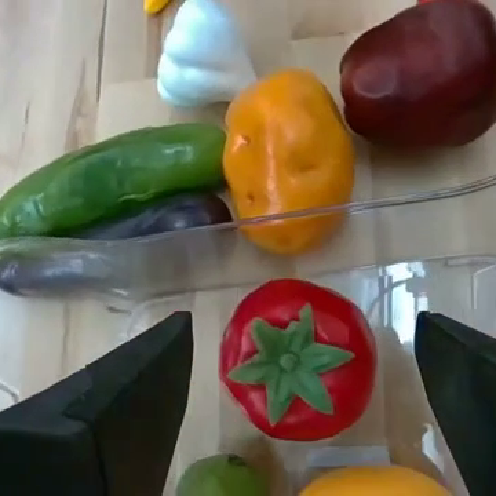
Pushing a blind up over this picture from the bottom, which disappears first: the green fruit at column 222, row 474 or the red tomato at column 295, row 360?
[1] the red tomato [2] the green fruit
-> [2] the green fruit
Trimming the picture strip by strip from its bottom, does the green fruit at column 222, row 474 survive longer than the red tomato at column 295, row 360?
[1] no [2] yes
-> [1] no
